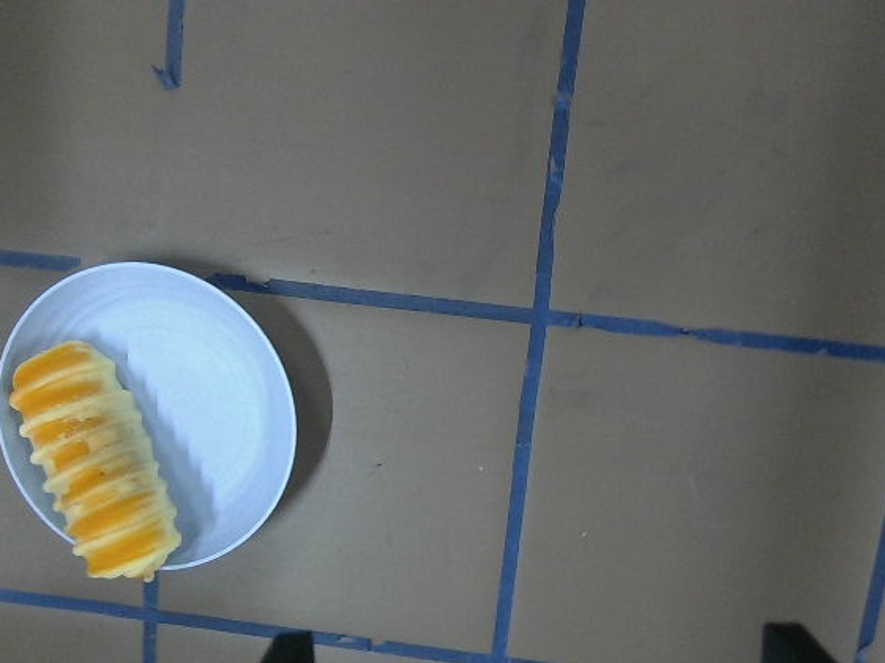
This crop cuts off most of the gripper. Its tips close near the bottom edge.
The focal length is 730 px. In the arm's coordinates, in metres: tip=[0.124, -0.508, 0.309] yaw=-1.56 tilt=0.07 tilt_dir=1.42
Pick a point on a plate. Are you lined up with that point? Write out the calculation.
Plate: pixel (201, 370)
Going straight down, the gripper lands at: (535, 418)
Error right in the image ~ -0.221 m
Error up in the image ~ 0.034 m
Image right, in the arm's axes = (cos(yaw), sin(yaw)) = (cos(-1.56), sin(-1.56)) = (0.011, -1.000)
Image up, in the arm's axes = (-sin(yaw), cos(yaw)) = (1.000, 0.011)
Move = error right * image right + error up * image up = -0.221 * (0.011, -1.000) + 0.034 * (1.000, 0.011) = (0.032, 0.221) m
New position = tip + move = (0.124, -0.508) + (0.032, 0.221) = (0.156, -0.287) m
Distance to move = sqrt(0.032**2 + 0.221**2) = 0.223 m
Lined up (within 0.02 m)? 0.223 >= 0.02, so no
